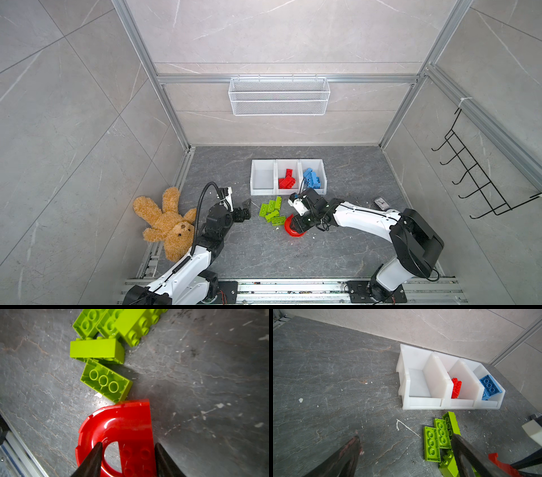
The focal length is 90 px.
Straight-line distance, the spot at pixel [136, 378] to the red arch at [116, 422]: 64 mm.
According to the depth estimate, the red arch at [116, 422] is 88 mm from the camera.
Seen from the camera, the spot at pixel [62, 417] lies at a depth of 171 mm.
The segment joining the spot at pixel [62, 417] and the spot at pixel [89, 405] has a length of 64 mm.
